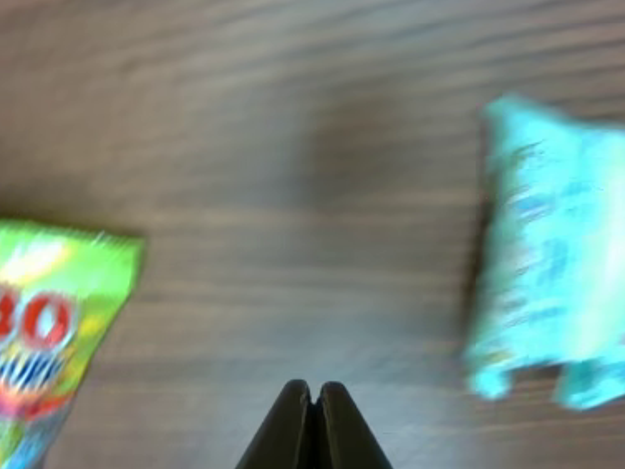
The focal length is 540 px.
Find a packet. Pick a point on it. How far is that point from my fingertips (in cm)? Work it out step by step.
Where the fingertips would meet: at (310, 410), depth ≈ 9.5 cm
Packet: at (594, 184), depth ≈ 19.5 cm
Ahead = object depth - fingertip depth = 19.5 - 9.5 = 10.0 cm
Right of the fingertips ≈ 10.3 cm
Down from the fingertips ≈ -4.5 cm
Distance = √(ahead² + right² + down²) = √(10.0² + 10.3² + (-4.5)²) = 15.0 cm
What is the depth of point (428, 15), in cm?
20.6
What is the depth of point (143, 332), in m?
0.25
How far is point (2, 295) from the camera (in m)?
0.22
